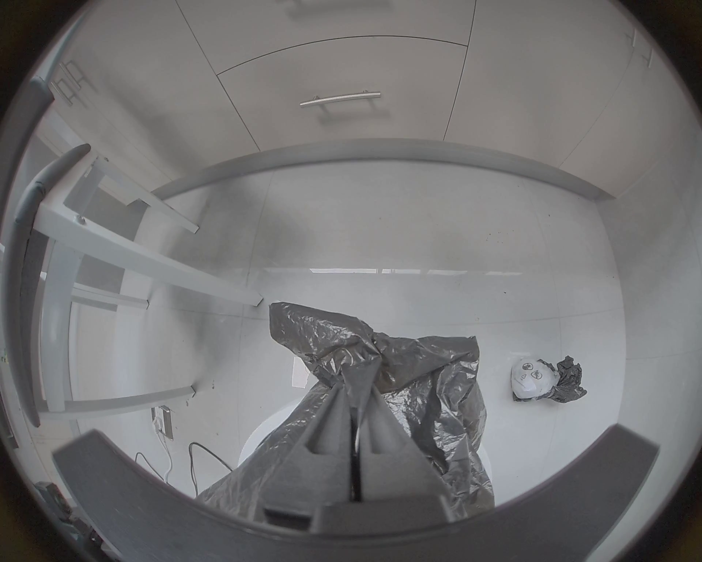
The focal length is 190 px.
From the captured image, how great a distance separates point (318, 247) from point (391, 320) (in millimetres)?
231

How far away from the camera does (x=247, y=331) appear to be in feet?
1.30

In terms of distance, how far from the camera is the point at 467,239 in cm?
39.8

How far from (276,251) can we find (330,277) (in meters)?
0.15

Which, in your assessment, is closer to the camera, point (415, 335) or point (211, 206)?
point (415, 335)

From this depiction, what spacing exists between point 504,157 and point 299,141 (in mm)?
548

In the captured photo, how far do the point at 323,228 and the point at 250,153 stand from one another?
0.29 metres

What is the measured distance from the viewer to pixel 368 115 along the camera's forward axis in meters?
0.31

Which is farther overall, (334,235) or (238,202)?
(238,202)

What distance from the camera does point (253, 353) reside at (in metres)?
0.38

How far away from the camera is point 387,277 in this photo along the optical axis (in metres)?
0.40

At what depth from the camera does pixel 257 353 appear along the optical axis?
15.00 inches

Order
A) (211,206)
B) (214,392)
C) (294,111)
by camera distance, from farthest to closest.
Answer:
(211,206) → (214,392) → (294,111)

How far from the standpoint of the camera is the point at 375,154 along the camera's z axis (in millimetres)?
472

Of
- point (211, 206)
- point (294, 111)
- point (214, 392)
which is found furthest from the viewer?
point (211, 206)

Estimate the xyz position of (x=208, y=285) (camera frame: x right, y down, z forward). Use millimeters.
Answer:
(-228, 7, 258)

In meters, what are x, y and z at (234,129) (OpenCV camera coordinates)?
(-0.273, -0.357, 0.325)

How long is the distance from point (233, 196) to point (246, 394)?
56.8 cm

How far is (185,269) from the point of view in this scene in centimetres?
21.4

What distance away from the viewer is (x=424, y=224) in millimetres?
419

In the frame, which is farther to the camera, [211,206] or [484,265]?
[211,206]

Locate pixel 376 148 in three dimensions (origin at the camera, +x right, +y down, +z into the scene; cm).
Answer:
(6.7, -35.3, 43.9)

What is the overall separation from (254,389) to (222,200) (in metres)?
0.57
